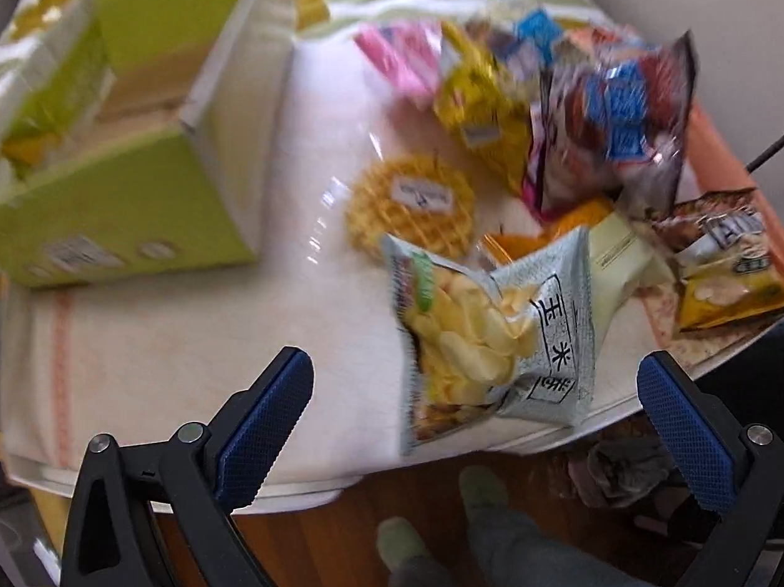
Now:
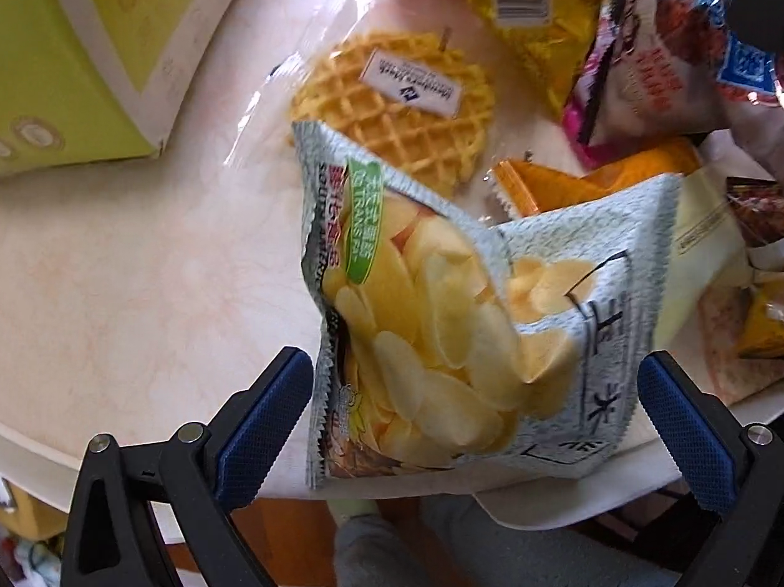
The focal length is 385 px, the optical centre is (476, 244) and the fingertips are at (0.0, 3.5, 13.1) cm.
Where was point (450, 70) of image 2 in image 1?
[443, 181]
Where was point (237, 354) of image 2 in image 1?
[340, 380]
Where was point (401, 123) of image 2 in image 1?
[420, 222]
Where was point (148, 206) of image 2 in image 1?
[251, 294]
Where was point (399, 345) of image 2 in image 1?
[452, 336]
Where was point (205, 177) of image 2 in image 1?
[291, 270]
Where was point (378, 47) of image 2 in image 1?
[395, 172]
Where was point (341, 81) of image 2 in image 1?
[378, 200]
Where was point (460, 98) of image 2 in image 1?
[453, 199]
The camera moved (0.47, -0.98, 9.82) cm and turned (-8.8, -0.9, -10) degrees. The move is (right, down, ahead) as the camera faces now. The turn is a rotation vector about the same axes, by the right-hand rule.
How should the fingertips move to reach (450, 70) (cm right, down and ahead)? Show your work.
Same point in image 1: (443, 181)
Lens distortion: too large to triangulate
Estimated depth ≈ 17.7 cm
Right of the camera ≈ -1.3 cm
Down from the camera ≈ -8.6 cm
From the fingertips = (right, down, depth) - fingertips = (-1.3, -8.6, 17.7) - (0.0, 3.5, 13.1) = (-1.3, -12.1, 4.6) cm
Between the fingers? no
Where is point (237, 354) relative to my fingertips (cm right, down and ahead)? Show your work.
Same point in image 1: (340, 380)
Lens distortion: too large to triangulate
Estimated depth ≈ 12.9 cm
Right of the camera ≈ -9.6 cm
Down from the camera ≈ 4.4 cm
From the fingertips = (right, down, depth) - fingertips = (-9.6, 4.4, 12.9) - (0.0, 3.5, 13.1) = (-9.6, 0.9, -0.2) cm
Between the fingers? no
